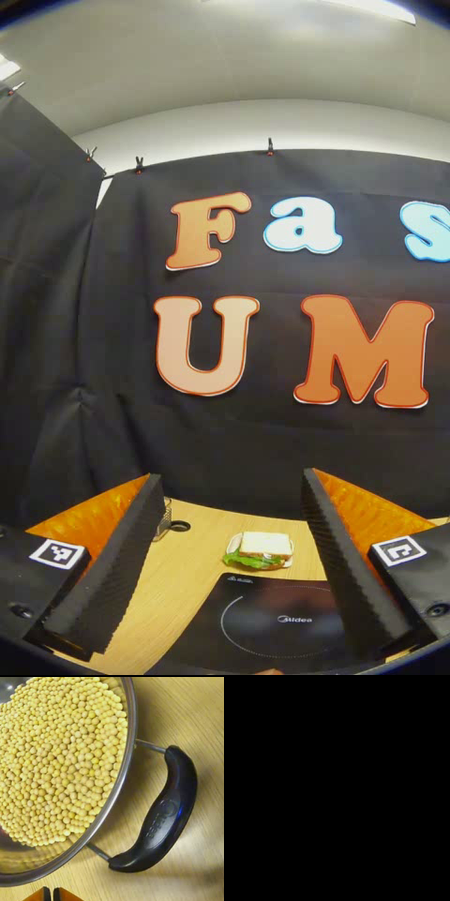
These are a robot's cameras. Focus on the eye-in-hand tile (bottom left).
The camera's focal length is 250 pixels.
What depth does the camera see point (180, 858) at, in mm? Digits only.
166
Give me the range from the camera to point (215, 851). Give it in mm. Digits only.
157
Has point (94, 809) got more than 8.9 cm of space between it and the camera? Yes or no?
Yes
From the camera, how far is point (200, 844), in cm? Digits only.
16.3
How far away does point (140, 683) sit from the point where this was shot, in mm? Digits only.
207
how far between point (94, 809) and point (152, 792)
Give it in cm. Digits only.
4.6
